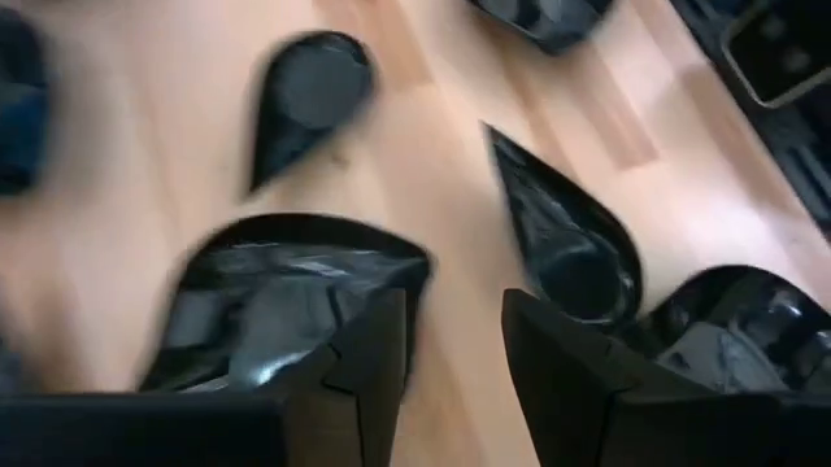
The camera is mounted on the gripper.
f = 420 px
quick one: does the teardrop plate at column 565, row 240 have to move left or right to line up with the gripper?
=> left
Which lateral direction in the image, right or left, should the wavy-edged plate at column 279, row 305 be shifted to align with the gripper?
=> right
